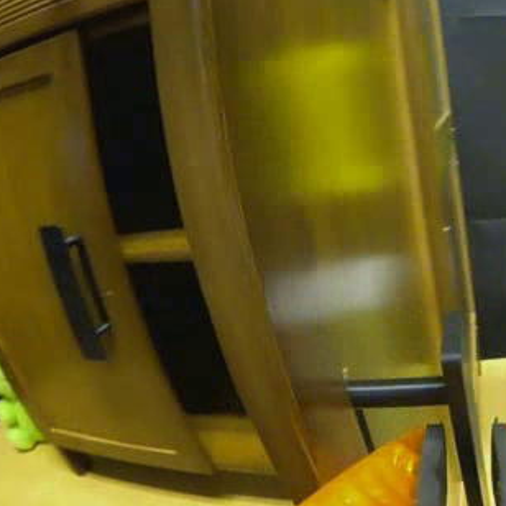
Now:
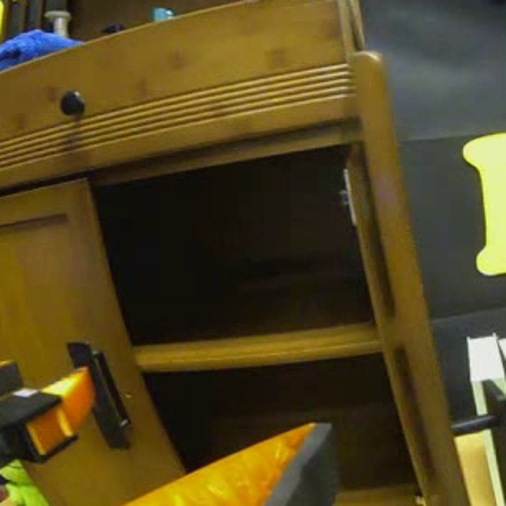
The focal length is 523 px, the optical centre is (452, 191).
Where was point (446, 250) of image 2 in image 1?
[502, 139]
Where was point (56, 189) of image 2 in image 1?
[43, 47]
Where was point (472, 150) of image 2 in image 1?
out of view
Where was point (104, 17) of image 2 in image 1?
out of view
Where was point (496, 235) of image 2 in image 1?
out of view
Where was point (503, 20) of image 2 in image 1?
out of view
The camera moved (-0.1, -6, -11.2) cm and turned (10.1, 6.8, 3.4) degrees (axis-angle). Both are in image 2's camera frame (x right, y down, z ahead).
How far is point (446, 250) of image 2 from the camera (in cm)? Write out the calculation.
In image 1: (502, 139)
Lens distortion: too large to triangulate
Depth by eye ≈ 105.0 cm
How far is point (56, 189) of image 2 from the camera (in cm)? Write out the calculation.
In image 1: (43, 47)
Lens distortion: too large to triangulate
Depth by eye ≈ 43.0 cm
